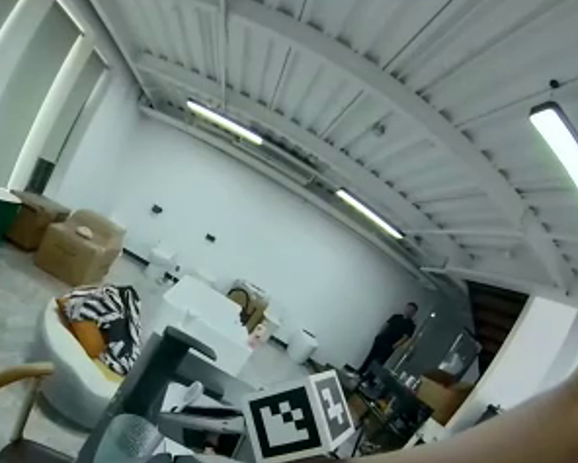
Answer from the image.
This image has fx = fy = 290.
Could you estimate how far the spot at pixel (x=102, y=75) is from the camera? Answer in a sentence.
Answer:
The distance from the camera to the spot at pixel (x=102, y=75) is 3.53 meters.
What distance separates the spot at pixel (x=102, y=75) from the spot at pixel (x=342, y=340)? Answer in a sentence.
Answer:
The real-world distance between the spot at pixel (x=102, y=75) and the spot at pixel (x=342, y=340) is approximately 5.72 meters.
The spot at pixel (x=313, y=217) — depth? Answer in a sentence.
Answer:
The picture puts the spot at pixel (x=313, y=217) at a depth of 5.31 meters.
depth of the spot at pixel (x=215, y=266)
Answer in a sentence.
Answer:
The distance between the camera and the spot at pixel (x=215, y=266) comes out to 4.92 meters.
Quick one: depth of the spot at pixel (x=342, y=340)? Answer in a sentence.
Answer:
From the lens, the spot at pixel (x=342, y=340) is about 5.35 meters away.
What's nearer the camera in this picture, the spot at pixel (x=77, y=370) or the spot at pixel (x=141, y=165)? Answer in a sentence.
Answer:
Between the spot at pixel (x=77, y=370) and the spot at pixel (x=141, y=165), the lens is nearest to the spot at pixel (x=77, y=370).
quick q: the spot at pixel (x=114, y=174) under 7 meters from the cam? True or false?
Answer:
True
